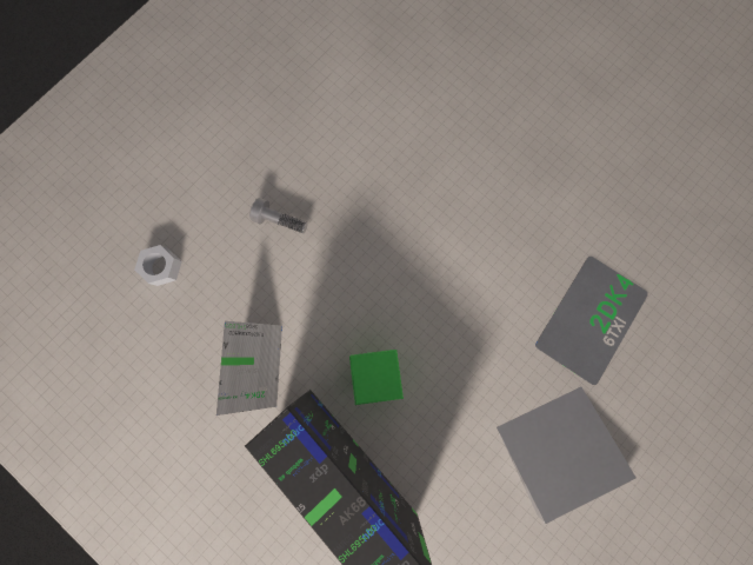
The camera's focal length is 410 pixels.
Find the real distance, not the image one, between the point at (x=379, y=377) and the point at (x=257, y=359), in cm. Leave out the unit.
9

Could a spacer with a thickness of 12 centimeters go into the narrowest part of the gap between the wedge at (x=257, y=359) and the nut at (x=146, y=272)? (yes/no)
no

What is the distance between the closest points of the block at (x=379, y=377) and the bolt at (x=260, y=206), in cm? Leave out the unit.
10

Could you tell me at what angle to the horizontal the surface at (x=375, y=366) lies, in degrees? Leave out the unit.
0

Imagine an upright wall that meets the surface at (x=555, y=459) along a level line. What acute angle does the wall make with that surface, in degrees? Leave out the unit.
78

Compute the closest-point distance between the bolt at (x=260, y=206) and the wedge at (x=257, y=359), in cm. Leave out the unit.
7

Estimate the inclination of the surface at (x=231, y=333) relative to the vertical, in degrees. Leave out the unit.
33

